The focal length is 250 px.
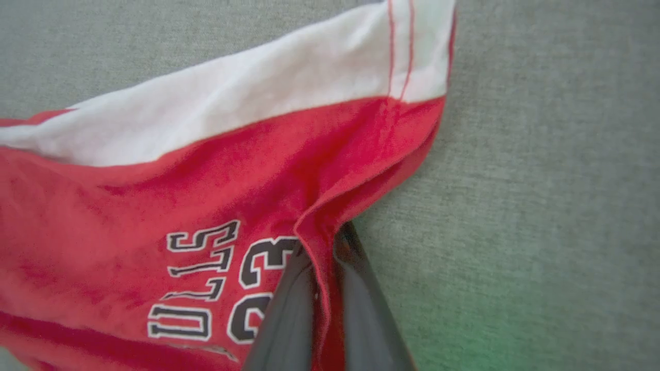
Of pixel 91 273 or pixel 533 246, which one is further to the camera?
pixel 91 273

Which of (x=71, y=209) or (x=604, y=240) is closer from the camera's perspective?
(x=604, y=240)

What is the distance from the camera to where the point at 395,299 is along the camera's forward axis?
8.6cm

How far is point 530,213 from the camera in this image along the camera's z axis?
0.080 m

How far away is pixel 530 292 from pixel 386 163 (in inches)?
2.41

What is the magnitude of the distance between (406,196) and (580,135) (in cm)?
6.0

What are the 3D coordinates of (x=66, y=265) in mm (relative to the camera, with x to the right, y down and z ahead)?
(-119, 27, 109)

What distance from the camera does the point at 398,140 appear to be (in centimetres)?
8.4

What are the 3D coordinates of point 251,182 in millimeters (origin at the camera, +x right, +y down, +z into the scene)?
(-28, -8, 92)

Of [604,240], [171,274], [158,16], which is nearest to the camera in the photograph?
[604,240]

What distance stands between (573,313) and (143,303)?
150 millimetres

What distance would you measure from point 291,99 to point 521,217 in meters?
0.086

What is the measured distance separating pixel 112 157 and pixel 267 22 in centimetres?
9.3

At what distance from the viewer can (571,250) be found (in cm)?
7.6

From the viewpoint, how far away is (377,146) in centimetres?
8.7

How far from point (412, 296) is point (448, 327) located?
1.5cm

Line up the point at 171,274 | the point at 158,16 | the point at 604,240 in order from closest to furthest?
the point at 604,240 → the point at 171,274 → the point at 158,16

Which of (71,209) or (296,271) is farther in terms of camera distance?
(71,209)

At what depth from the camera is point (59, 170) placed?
108mm

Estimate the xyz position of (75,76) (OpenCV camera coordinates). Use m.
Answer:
(-0.159, -0.081, 0.150)

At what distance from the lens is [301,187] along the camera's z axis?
9.3cm

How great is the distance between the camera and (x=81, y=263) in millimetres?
107

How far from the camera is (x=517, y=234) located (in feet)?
0.263
